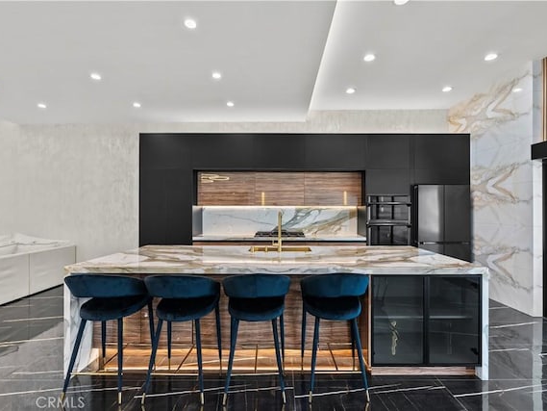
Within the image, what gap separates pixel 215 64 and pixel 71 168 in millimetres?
4148

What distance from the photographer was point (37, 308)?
4.20 metres

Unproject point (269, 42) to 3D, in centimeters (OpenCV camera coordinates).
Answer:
(-3, -153, 296)

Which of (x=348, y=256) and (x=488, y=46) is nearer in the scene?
(x=348, y=256)

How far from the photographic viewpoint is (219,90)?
4190 millimetres

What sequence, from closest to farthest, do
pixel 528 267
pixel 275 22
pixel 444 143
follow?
pixel 275 22
pixel 528 267
pixel 444 143

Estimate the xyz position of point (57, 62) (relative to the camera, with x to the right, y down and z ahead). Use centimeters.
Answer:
(-232, -154, 344)

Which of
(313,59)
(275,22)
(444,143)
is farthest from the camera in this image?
(444,143)

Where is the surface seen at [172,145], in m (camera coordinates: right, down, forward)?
(-1.66, -0.99, 5.24)

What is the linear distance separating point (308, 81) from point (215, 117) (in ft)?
7.13

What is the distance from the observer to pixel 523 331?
3.34 meters

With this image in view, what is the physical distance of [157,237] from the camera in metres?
5.25

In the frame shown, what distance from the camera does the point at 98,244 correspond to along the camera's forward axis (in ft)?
19.6

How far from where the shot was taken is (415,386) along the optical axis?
2354mm

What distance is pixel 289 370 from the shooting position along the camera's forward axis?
2.56 metres

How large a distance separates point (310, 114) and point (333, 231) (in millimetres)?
2147

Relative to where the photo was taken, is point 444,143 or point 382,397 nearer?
point 382,397

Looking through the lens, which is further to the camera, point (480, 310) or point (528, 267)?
point (528, 267)

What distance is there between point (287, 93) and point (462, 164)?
307 cm

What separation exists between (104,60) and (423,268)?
3.69 meters

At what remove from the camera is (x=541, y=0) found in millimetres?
2635

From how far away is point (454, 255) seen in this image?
4721 mm

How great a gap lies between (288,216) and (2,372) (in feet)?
13.2
